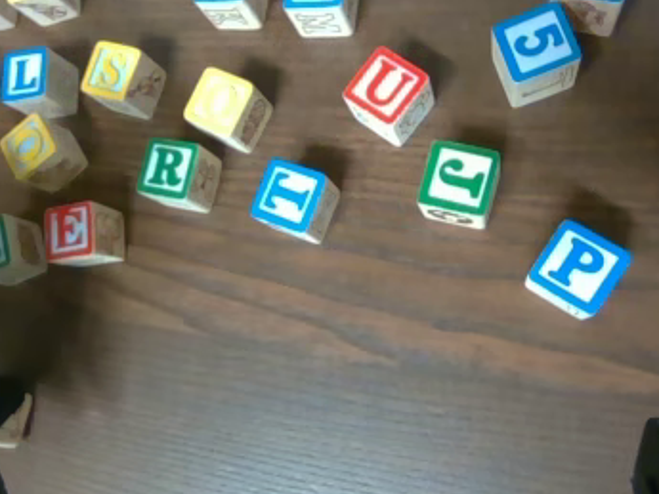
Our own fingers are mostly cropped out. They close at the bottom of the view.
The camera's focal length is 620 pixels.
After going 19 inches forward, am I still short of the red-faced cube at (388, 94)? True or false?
false
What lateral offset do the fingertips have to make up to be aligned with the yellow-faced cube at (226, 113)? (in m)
0.038 left
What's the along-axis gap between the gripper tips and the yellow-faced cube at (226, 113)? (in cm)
24.1
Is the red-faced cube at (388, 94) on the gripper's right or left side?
right
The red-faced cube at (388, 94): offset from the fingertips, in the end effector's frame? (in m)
0.039 right / 0.024 up / 0.220 forward
